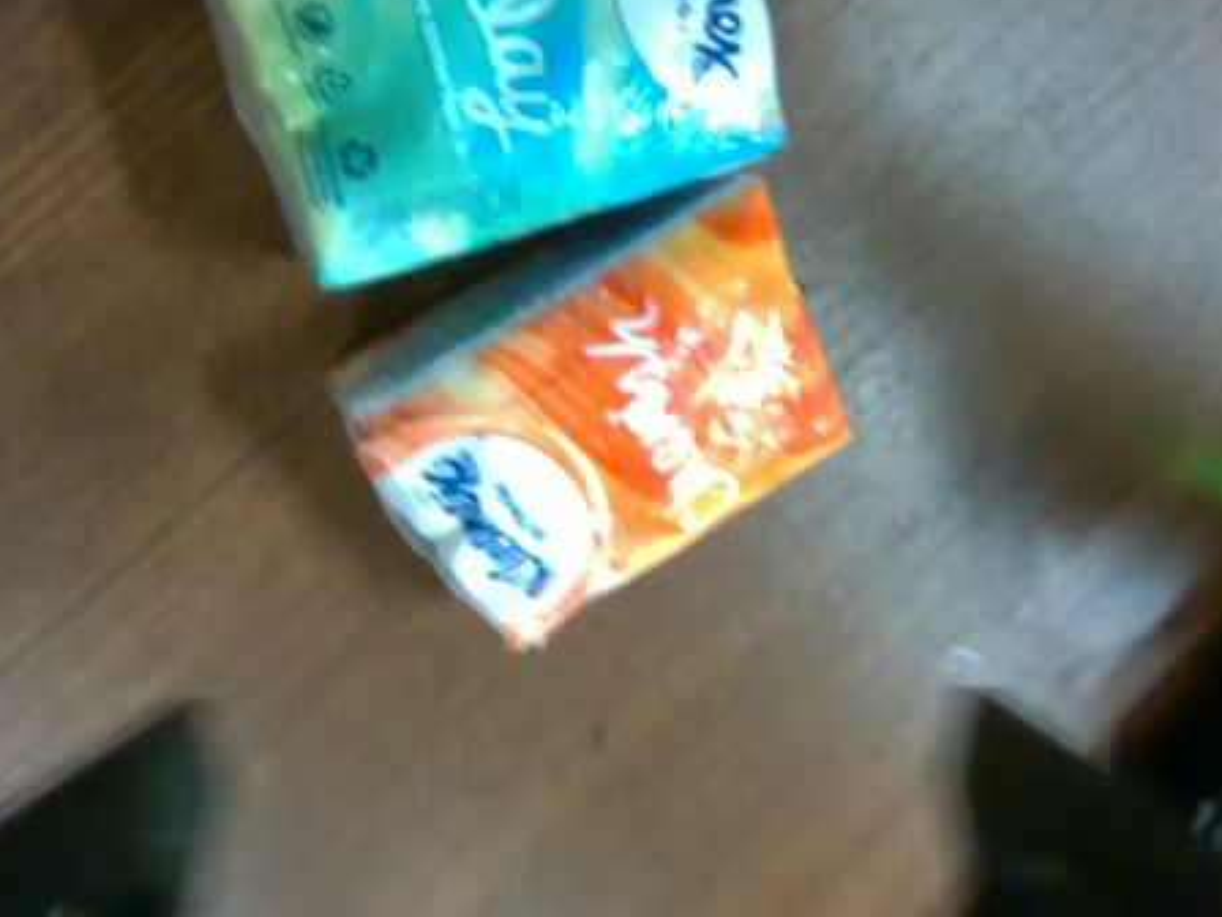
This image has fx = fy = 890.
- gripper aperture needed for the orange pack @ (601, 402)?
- 0.074 m
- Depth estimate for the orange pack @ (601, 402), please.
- 0.136 m
